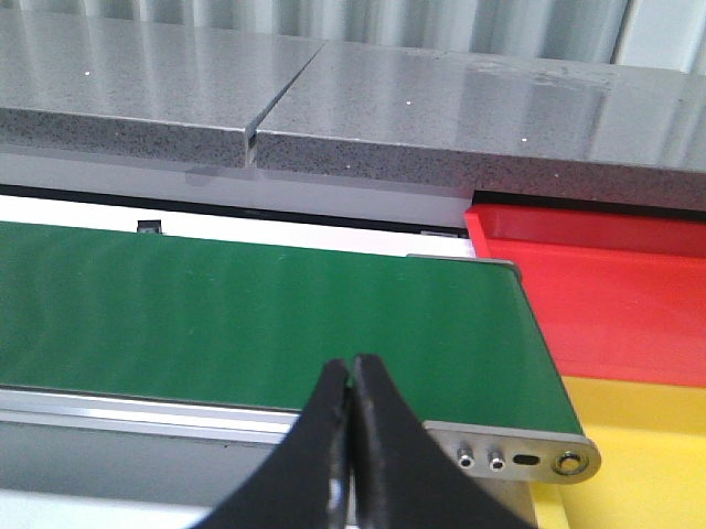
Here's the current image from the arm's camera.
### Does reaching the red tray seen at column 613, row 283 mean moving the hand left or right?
Right, I think.

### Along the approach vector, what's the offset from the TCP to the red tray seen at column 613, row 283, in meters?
0.359 m ahead.

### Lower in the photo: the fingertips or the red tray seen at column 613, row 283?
In the photo, the fingertips appear lower than the red tray seen at column 613, row 283.

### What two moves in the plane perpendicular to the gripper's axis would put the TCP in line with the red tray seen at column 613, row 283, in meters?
You'd move 0.234 m right and 0.130 m down.

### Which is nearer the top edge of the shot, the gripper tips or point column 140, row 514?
The gripper tips are nearer the top of the shot than point column 140, row 514.

